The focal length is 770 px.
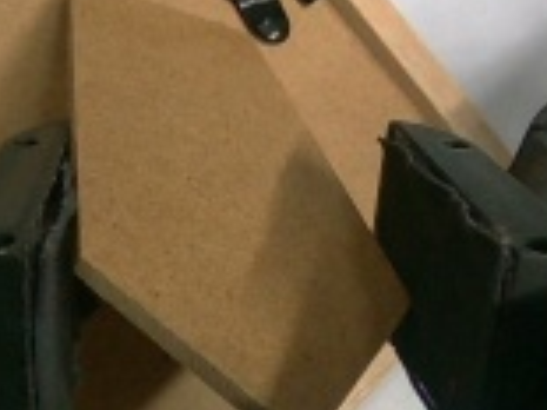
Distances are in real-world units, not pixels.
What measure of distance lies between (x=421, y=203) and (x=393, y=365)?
9.0cm

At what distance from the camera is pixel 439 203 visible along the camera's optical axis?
3.26 inches

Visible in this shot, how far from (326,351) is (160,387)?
4.5 cm

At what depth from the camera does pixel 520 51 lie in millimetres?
220

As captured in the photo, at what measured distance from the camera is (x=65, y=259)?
7.3 cm

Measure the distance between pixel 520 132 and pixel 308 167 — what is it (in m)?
0.127

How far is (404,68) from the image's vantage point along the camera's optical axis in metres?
0.155

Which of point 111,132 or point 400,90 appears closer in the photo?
point 111,132

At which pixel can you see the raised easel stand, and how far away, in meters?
(217, 213), 0.084 meters

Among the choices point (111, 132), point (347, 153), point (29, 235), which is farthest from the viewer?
point (347, 153)

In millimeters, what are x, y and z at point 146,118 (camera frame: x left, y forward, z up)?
(16, 93, 11)

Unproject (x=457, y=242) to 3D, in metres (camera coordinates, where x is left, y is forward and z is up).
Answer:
(-0.018, 0.079, -0.004)

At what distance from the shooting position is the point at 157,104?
0.097 metres

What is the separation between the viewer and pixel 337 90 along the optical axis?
0.492ft

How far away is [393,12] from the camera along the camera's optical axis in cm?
15.8

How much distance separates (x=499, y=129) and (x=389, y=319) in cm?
13.3

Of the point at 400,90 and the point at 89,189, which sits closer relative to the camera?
the point at 89,189

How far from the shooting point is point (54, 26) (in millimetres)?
125
